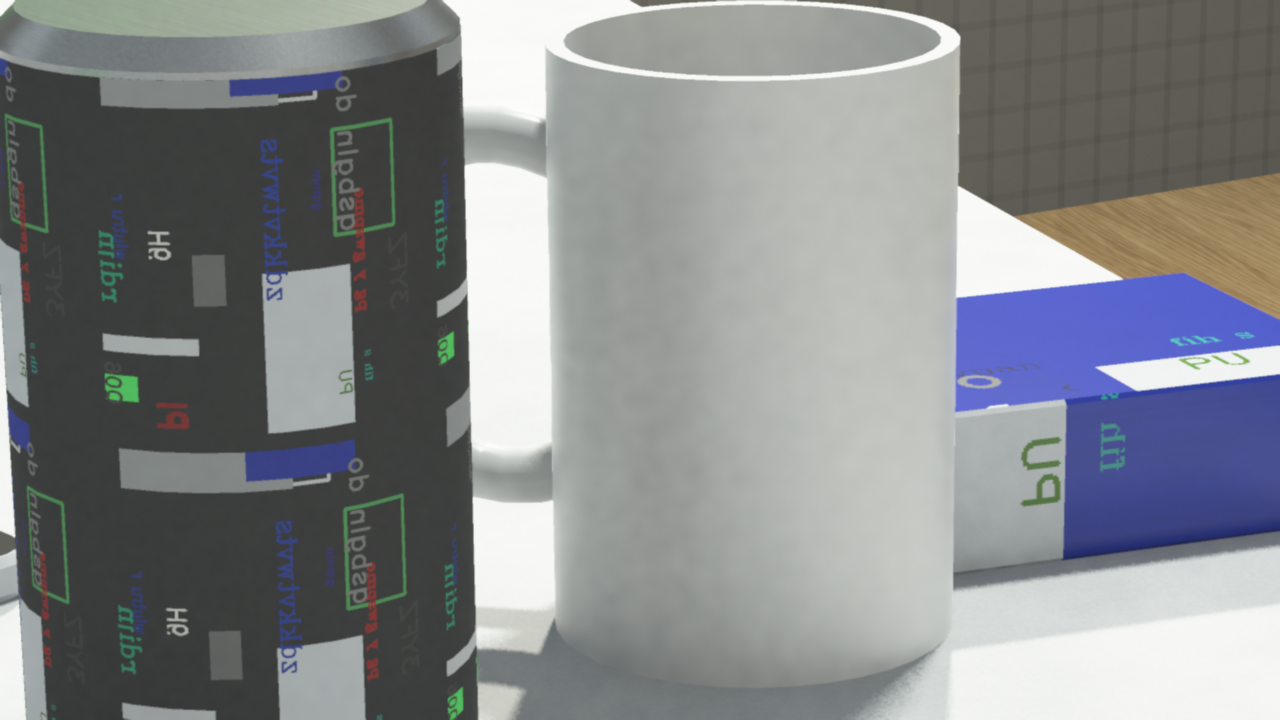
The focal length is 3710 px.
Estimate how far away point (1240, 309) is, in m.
0.70
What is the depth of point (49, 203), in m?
0.50
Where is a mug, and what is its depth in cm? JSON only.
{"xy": [744, 337], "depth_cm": 58.0}
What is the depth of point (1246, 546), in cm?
66.1
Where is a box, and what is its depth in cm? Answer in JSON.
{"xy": [1112, 421], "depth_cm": 65.0}
